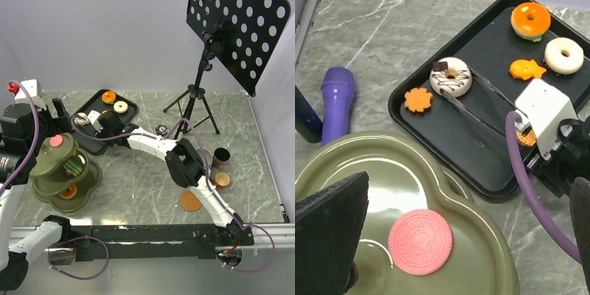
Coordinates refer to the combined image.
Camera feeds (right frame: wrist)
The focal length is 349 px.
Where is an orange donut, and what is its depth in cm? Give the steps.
Location: (529, 19)
Endpoints: (514, 10), (546, 32)
Size in pixels = sqrt((546 - 514)^2 + (32 - 10)^2) = 39 px
Real size ≈ 7.0 cm
Distance = focal length * real size / size in pixels = 349 * 7.0 / 39 = 62.6 cm
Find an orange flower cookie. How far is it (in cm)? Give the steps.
Location: (418, 99)
Endpoints: (405, 100), (432, 100)
Size in pixels = 432 - 405 = 27 px
Real size ≈ 4.2 cm
Distance = focal length * real size / size in pixels = 349 * 4.2 / 27 = 54.3 cm
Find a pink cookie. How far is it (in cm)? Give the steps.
Location: (419, 240)
Endpoints: (420, 209), (420, 275)
Size in pixels = 275 - 209 = 66 px
Real size ≈ 4.5 cm
Distance = focal length * real size / size in pixels = 349 * 4.5 / 66 = 23.8 cm
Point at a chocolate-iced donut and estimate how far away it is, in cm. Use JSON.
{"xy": [452, 77], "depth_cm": 55.6}
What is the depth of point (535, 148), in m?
0.394
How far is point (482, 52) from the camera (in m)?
0.613
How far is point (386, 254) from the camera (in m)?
0.239
